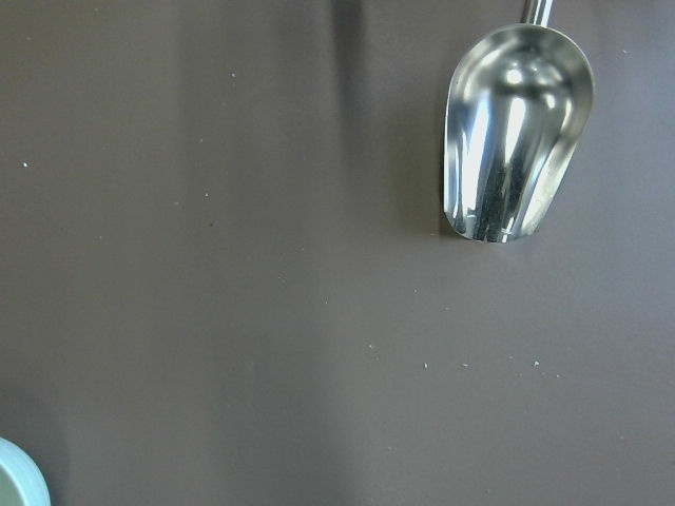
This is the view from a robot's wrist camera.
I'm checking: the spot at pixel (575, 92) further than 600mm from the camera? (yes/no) No.
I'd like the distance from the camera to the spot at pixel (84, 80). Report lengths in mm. 382mm.
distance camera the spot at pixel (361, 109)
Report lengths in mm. 373mm.
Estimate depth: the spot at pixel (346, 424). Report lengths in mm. 359mm.
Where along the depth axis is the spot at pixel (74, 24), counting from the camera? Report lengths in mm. 386mm.
